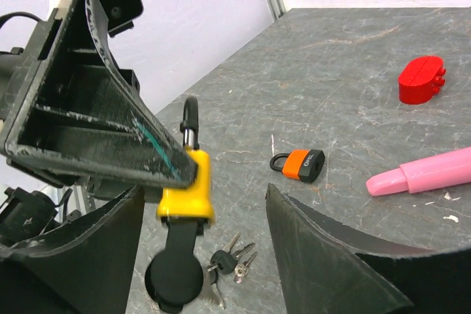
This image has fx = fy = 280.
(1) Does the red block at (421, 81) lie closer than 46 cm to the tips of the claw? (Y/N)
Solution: Y
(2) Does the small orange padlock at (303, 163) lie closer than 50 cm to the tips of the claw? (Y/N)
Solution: Y
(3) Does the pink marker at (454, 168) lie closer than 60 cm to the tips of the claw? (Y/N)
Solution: Y
